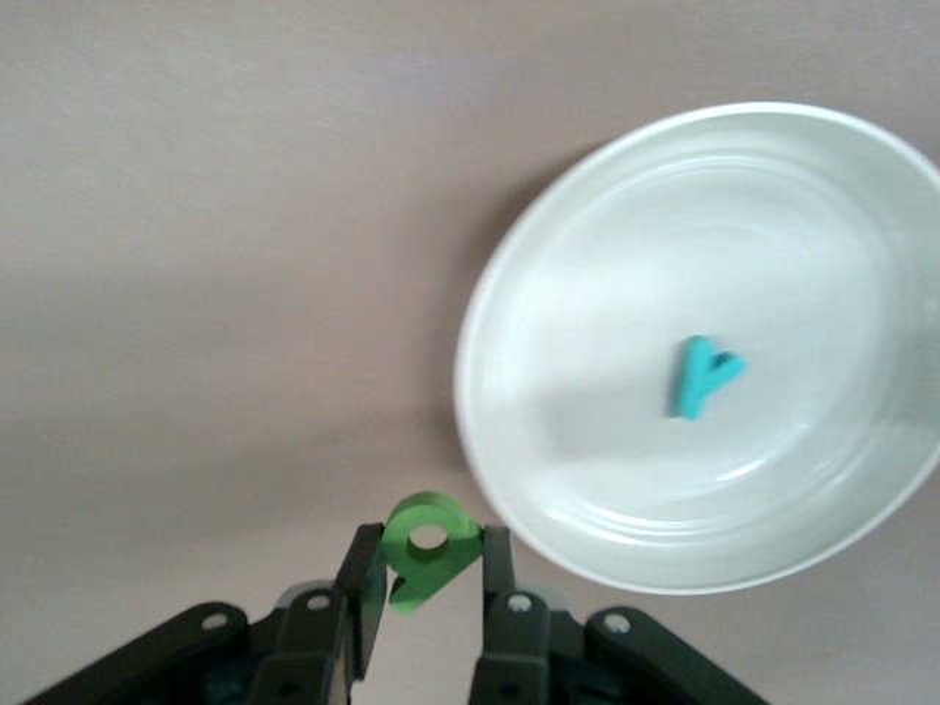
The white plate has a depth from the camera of 215 mm.
